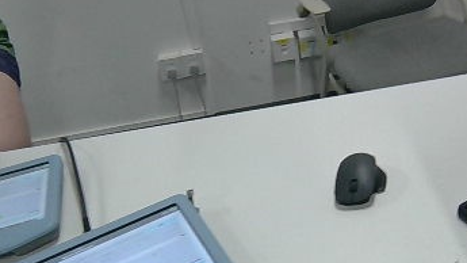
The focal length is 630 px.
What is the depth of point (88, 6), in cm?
223.9
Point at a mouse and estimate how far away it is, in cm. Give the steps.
Location: (362, 179)
Endpoints: (336, 180), (386, 180)
Apparent size = 386 - 336 = 50 px
Real size ~ 7.4 cm
Depth = focal length * real size / apparent size = 630 * 7.4 / 50 = 93.2 cm
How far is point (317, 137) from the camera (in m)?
1.041
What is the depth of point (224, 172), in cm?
100.3
